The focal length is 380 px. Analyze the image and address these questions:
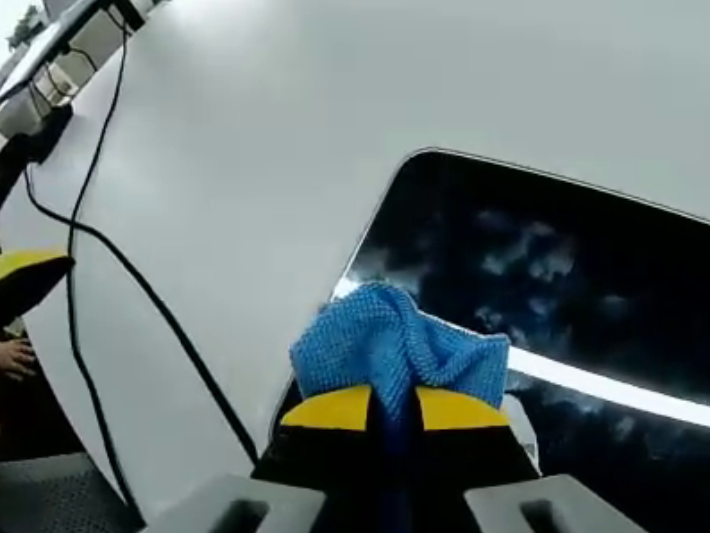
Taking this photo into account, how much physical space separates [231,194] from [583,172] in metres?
0.191

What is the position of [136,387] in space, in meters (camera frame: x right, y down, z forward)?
(-0.121, 0.070, 0.176)

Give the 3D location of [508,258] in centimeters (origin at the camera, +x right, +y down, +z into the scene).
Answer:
(6.2, -0.2, 14.2)

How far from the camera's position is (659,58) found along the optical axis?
160 mm

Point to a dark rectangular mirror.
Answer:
(621, 303)

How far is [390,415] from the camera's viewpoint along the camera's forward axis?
0.339 feet

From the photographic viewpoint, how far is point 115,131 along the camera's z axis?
1.016 feet

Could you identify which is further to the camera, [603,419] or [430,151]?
[430,151]

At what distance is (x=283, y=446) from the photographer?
0.077 m

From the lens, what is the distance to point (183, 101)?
0.282 metres

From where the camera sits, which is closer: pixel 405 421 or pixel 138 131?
pixel 405 421

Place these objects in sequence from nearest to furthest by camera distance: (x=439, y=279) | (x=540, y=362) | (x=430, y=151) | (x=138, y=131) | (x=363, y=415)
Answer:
(x=363, y=415) → (x=540, y=362) → (x=439, y=279) → (x=430, y=151) → (x=138, y=131)

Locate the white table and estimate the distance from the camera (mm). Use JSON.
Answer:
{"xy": [496, 38], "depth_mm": 205}

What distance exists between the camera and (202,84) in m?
0.283

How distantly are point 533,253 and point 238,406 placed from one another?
14.2 cm

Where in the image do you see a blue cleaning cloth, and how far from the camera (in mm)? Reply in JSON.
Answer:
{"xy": [388, 346], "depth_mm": 116}

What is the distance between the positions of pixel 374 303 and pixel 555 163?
11.2cm

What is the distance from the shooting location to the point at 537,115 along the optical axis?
0.559ft

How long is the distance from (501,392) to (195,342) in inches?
5.60

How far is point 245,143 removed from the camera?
0.226 m
